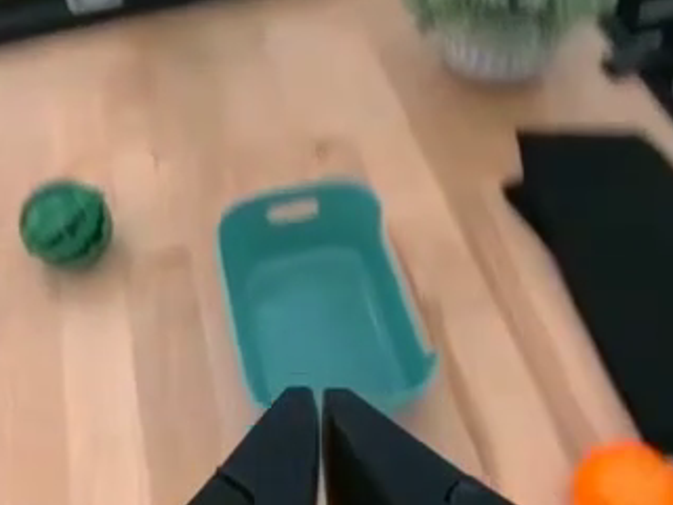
(1) Along the viewing direction, how far away is pixel [467, 482]?
A) 29 cm
B) 19 cm
C) 7 cm
D) 12 cm
Solution: C) 7 cm
(2) At what distance from the camera does pixel [266, 171] appear?
A) 52 cm
B) 491 cm
C) 110 cm
D) 233 cm
Solution: A) 52 cm
(3) Compute the depth of pixel [491, 32] in camera coordinates.
A) 51 cm
B) 89 cm
Solution: A) 51 cm
